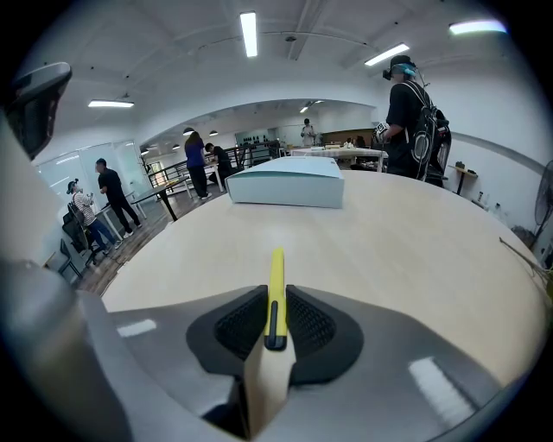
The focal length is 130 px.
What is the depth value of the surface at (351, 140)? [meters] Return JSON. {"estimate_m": 5.057}
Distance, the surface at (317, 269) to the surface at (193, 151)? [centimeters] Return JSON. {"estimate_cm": 315.7}
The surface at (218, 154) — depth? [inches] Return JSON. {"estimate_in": 106.9}
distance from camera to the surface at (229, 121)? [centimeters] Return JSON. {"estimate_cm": 453.5}
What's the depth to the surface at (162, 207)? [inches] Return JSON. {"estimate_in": 113.3}
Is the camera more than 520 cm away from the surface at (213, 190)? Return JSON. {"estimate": false}
